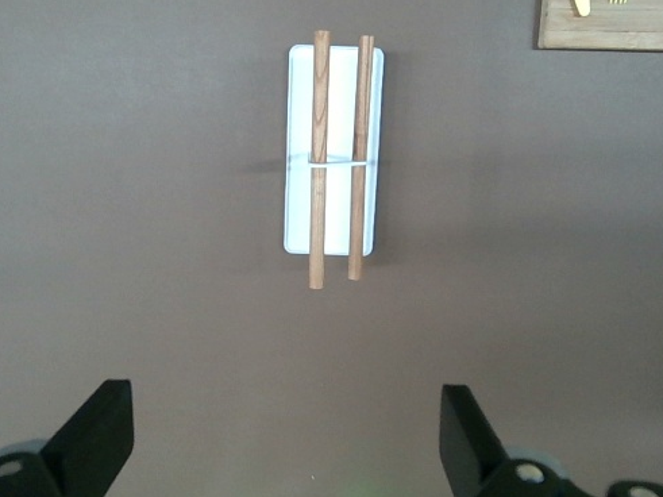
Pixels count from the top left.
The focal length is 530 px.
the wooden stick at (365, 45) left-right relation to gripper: Right.
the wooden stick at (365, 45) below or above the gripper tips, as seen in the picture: Above.
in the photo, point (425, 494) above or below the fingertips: Below.
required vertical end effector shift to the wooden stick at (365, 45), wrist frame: 7.6 inches up.
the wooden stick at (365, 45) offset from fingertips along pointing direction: 13.5 inches.
